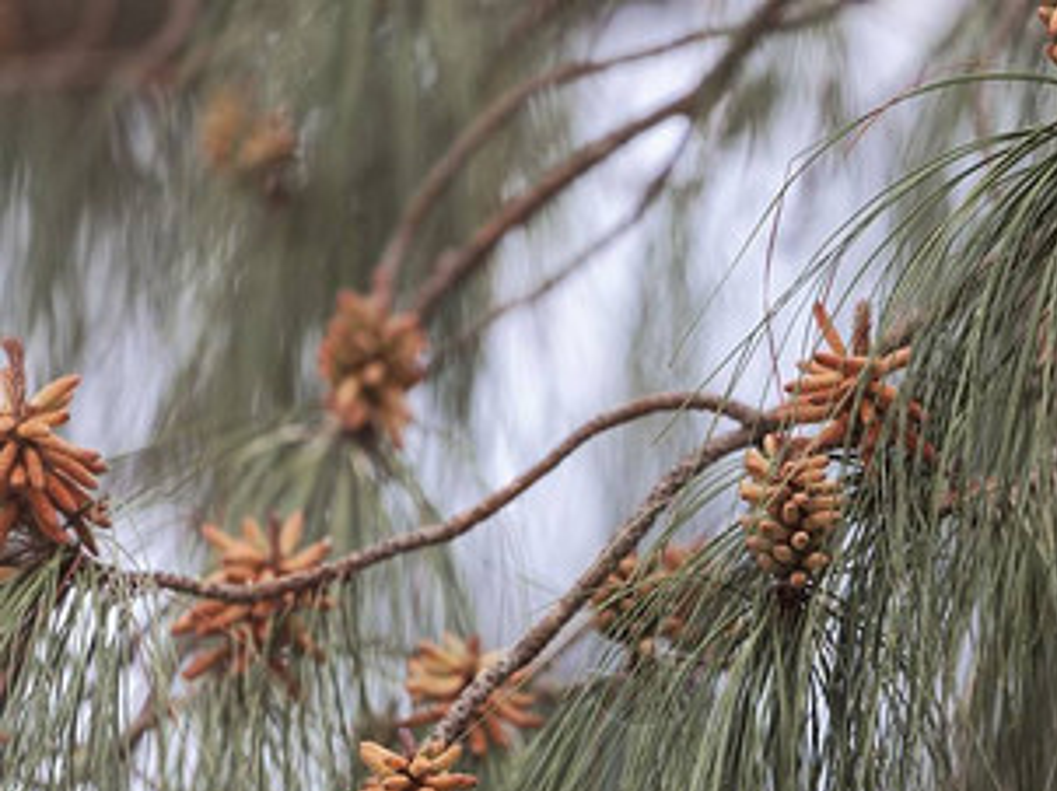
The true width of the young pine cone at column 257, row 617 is 0.2 ft.
